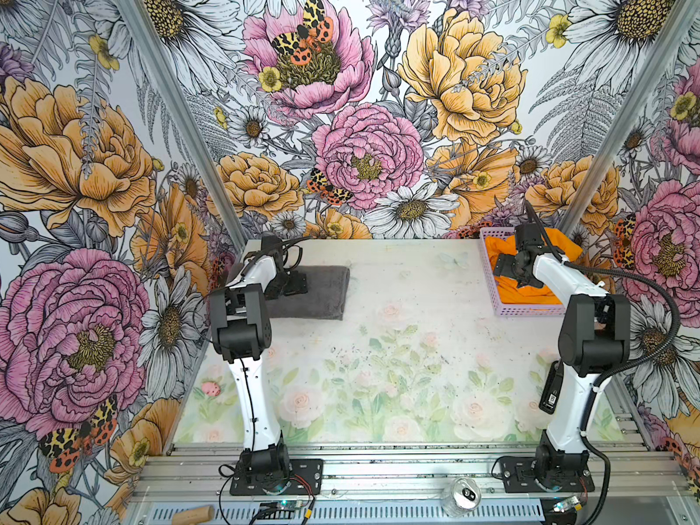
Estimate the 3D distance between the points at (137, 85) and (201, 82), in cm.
14.7
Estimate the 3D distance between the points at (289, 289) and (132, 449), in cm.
50.2
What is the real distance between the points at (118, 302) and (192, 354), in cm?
31.3
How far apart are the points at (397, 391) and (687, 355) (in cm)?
67.6
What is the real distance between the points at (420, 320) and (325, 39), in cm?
78.9
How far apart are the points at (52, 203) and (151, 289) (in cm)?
28.2
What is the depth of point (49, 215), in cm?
55.7
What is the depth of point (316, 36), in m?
0.79
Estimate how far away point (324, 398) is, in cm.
87.1
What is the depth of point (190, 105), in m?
0.89
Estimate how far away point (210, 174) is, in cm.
101.9
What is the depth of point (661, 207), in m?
0.81
